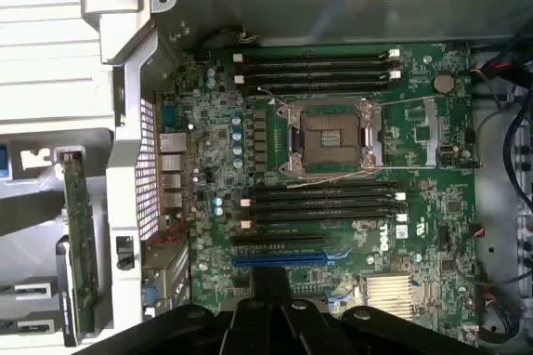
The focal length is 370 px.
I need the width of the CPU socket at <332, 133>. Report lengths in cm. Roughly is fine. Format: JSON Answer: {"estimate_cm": 9}
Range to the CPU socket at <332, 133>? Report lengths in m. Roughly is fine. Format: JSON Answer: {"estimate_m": 0.36}
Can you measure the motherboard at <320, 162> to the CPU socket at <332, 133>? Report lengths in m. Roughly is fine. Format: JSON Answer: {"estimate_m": 0.03}
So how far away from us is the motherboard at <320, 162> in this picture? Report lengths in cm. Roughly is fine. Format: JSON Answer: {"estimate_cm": 36}
